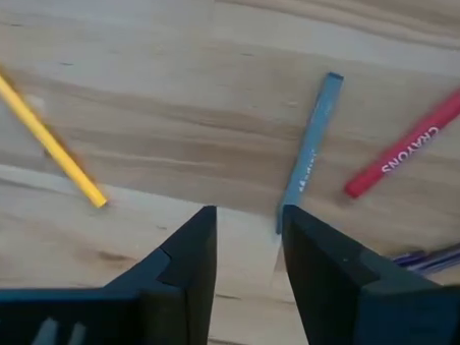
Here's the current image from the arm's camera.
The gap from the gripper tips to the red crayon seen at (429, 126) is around 11.2 cm.
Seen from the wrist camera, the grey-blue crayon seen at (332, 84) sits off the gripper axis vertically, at 3.5 cm up.
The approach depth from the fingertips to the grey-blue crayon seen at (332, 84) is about 7.3 cm.
